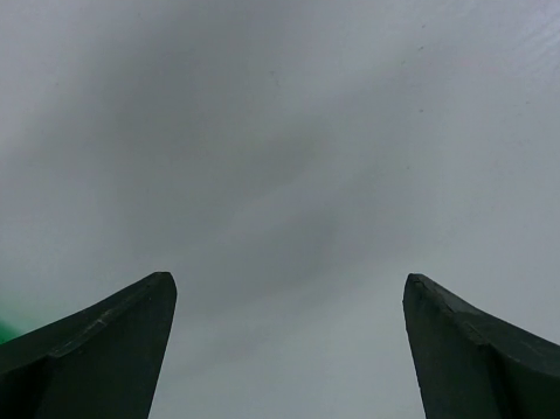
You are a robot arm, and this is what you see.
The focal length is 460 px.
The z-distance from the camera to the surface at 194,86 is 18cm.
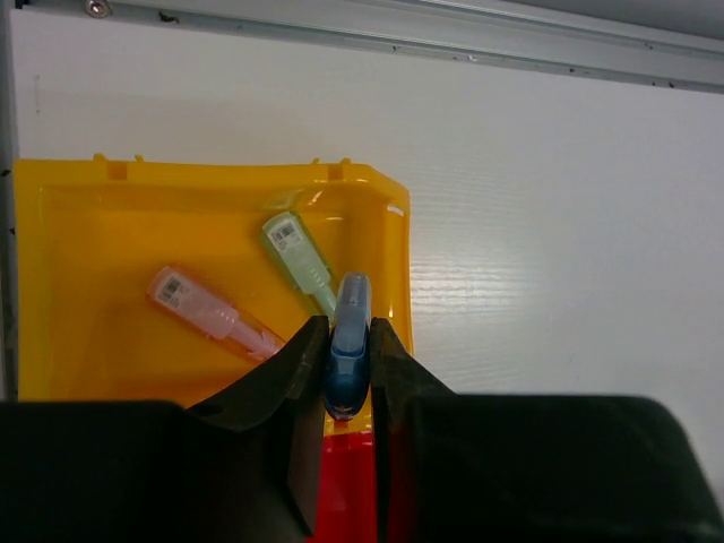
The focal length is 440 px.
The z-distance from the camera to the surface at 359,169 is 20cm.
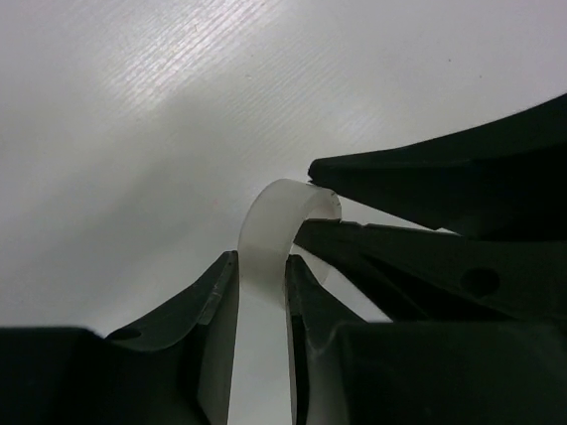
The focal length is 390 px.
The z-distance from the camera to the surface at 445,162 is 13cm.
